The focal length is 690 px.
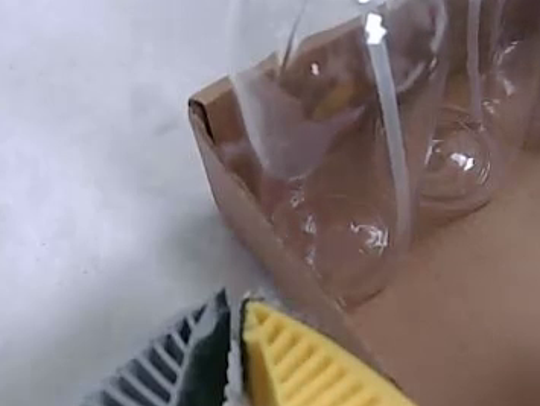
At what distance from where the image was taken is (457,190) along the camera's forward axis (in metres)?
0.187

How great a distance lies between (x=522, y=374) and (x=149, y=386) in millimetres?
103

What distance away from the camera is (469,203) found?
0.187 meters

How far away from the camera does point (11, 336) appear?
0.168m

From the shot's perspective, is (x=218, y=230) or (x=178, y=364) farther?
(x=218, y=230)

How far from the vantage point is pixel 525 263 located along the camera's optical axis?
183mm

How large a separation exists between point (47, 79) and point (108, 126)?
2.5cm

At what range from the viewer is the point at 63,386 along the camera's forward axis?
163mm

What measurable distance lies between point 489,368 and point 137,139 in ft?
0.360

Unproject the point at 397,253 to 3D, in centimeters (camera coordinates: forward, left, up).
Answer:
(17.9, -3.3, -1.3)

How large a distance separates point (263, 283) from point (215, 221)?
22mm

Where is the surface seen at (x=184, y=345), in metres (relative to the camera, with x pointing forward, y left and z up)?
(0.118, 0.015, -0.024)

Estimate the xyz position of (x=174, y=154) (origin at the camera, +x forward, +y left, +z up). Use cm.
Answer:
(19.0, 2.7, 1.3)

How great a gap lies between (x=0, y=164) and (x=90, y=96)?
31 mm

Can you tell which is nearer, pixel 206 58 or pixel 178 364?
pixel 178 364

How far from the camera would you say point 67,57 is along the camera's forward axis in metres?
0.202

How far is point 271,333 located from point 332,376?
0.017m

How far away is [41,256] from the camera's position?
0.580 feet

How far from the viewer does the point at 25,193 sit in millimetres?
184

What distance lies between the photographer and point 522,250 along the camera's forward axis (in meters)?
0.185
